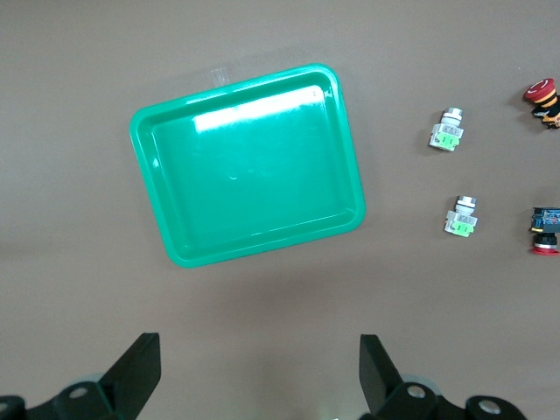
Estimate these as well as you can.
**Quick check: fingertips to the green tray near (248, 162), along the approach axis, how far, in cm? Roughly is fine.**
40 centimetres

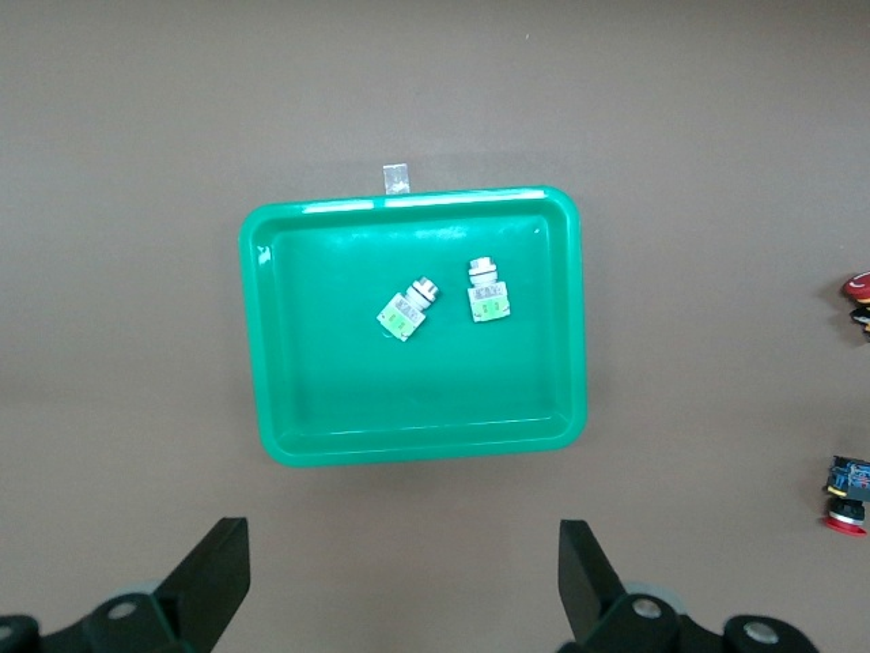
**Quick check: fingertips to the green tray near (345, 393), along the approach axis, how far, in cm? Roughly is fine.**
38 centimetres

